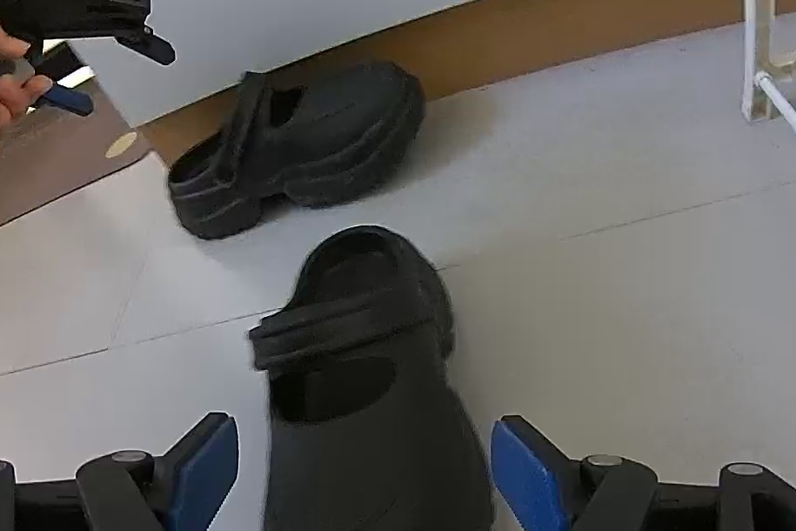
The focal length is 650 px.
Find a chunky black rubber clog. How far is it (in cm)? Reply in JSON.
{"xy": [378, 496], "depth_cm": 27.4}
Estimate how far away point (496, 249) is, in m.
0.448
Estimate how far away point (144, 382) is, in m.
0.504
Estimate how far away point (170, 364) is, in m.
0.505
